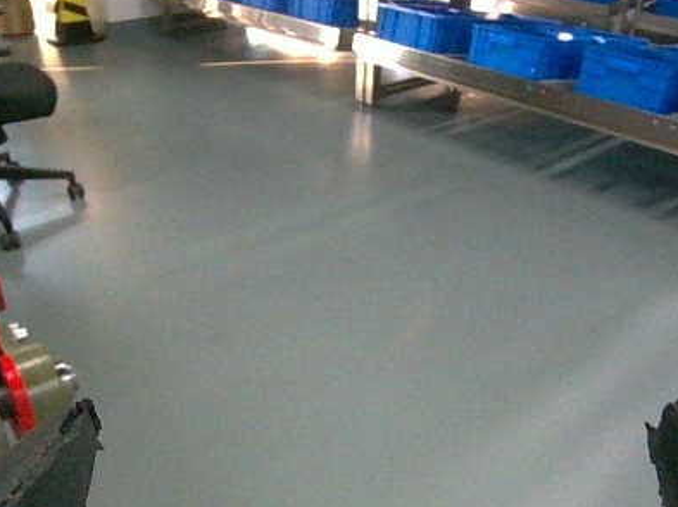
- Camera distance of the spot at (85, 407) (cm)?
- ~9.9 cm.
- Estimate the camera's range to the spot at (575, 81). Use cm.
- ~259.0 cm.
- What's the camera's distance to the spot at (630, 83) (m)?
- ~2.334 m.
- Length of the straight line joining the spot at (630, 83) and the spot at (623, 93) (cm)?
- ~3.9 cm.
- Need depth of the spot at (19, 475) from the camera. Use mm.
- ~80 mm.
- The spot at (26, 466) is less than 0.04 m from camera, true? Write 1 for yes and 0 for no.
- 0
